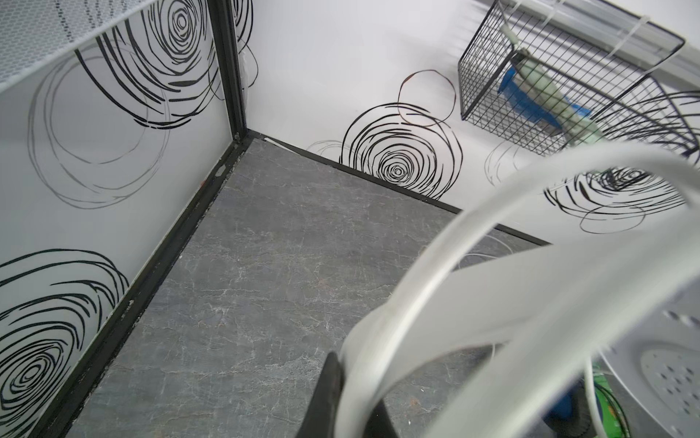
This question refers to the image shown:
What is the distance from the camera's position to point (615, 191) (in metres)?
0.577

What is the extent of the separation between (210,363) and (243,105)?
1.732ft

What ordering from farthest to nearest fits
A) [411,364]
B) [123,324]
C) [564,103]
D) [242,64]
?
1. [242,64]
2. [123,324]
3. [564,103]
4. [411,364]

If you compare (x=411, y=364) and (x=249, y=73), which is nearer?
(x=411, y=364)

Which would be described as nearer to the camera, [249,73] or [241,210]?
[241,210]

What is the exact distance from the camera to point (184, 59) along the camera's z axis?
418 mm

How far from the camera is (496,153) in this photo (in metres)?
0.579

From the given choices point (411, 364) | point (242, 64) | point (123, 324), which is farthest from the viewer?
point (242, 64)

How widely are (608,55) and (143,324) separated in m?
0.812

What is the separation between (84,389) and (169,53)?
0.483 m

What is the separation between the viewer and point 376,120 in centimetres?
58.5

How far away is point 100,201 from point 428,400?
1.963 feet

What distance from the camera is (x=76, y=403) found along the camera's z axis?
331mm

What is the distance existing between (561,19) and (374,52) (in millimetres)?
283

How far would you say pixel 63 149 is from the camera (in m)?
0.280

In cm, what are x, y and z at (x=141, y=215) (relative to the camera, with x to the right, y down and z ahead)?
(-36.3, -0.5, 42.1)

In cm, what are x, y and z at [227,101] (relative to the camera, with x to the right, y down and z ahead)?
(-28.8, -25.6, 57.4)

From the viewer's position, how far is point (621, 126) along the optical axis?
0.474 metres

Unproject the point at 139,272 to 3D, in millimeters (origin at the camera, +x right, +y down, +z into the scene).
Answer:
(-397, 94, 453)

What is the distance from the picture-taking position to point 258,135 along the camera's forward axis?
653 mm

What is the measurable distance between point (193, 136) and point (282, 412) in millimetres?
501

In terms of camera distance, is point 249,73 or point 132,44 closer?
point 132,44

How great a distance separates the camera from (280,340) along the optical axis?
420mm
